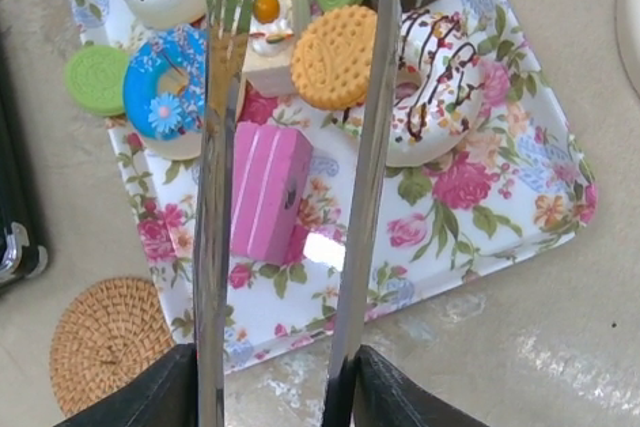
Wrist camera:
Operator: How far from the tips of my gripper is the floral tray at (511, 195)? I need it in m. Roughly is fine.
Robot: Around 0.16 metres to the floral tray.
Operator: Sideways, where's the blue donut compared to the fingertips? I need it in m. Roughly is fine.
Robot: Something like 0.06 metres to the left.
Operator: Which way should I jog the tool to line it up with the orange biscuit, left or right?
Robot: The orange biscuit? right.
Operator: How far are the tips of the gripper jaws from the pink cake? I need it in m. Roughly is fine.
Robot: About 0.14 metres.
Operator: How far ahead of the fingertips, along the approach axis, is the orange biscuit? I need it in m. Roughly is fine.
Robot: 0.15 metres more.
